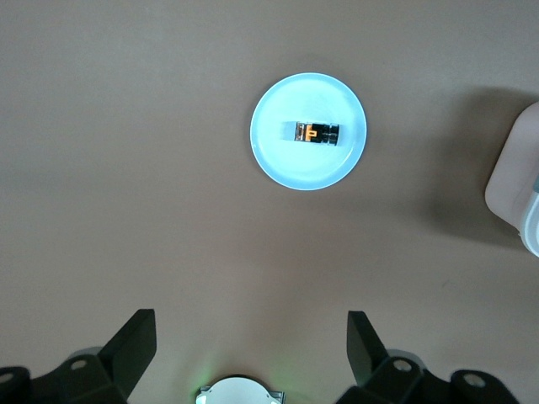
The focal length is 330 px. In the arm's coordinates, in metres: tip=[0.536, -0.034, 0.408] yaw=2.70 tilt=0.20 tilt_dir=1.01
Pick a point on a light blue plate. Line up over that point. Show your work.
Light blue plate: at (306, 97)
Spot straight below the gripper: (271, 175)
Offset right in the picture ≈ 0.057 m
Offset up in the picture ≈ 0.124 m
Picture right, in the arm's axes = (cos(yaw), sin(yaw)) = (cos(2.70), sin(2.70)) = (-0.904, 0.427)
Picture up, in the arm's axes = (-sin(yaw), cos(yaw)) = (-0.427, -0.904)
Move = offset right × picture right + offset up × picture up = 0.057 × (-0.904, 0.427) + 0.124 × (-0.427, -0.904) = (-0.104, -0.088) m
New position = tip + move = (0.536, -0.034) + (-0.104, -0.088) = (0.432, -0.122) m
Length of the move = √((-0.104)² + (-0.088)²) = 0.136 m
Already lined up (within 0.02 m)? 0.136 ≥ 0.02, so no
